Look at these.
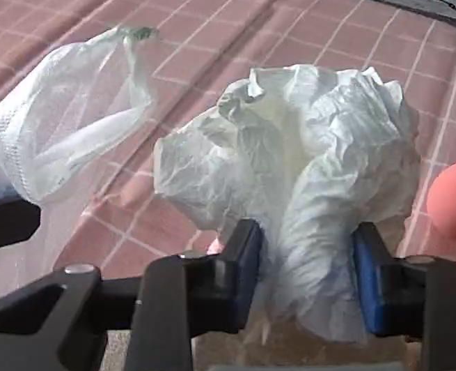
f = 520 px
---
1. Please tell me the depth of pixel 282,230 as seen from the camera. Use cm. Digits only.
14
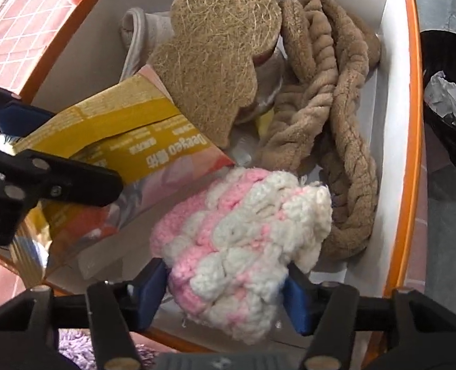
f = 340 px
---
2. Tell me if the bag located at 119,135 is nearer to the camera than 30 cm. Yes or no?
Yes
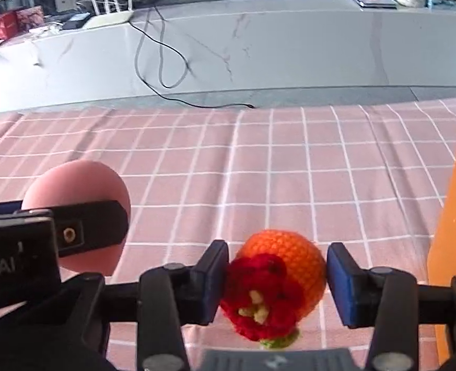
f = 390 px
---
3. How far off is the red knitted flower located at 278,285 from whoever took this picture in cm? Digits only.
13
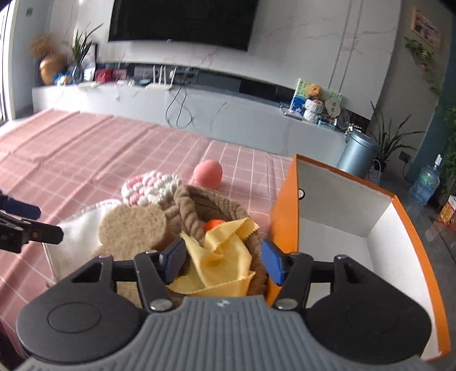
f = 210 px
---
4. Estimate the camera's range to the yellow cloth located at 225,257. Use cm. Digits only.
21
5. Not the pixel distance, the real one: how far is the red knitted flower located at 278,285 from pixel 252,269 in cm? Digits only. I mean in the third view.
1
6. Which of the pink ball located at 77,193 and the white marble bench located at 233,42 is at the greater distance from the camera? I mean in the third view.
white marble bench
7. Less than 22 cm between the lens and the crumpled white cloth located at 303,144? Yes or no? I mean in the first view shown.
Yes
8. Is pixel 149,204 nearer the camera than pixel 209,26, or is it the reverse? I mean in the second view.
pixel 149,204
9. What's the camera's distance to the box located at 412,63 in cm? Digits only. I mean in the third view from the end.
16
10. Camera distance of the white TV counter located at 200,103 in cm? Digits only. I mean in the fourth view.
144
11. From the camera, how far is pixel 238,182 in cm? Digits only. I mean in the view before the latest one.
37
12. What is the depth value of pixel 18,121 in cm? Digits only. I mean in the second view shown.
16
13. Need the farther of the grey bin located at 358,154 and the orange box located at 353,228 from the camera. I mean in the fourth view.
grey bin
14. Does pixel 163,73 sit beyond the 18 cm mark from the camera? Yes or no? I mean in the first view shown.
Yes
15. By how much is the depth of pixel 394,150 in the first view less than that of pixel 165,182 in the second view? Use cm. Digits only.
4
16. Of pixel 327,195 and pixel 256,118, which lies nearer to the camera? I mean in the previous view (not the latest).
pixel 327,195
